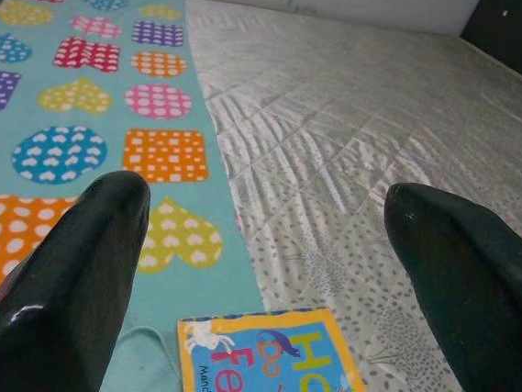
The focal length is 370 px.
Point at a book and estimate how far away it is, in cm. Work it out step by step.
Pixel: (281, 351)
Opposite edges: (179, 350), (349, 350)
Apparent size = 349 − 179 = 170 px
Real size ≈ 18.5 cm
Distance = focal length × real size / apparent size = 370 × 18.5 / 170 = 40.3 cm
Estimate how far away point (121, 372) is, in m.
0.341
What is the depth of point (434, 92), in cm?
109.1
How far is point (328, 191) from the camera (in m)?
0.630
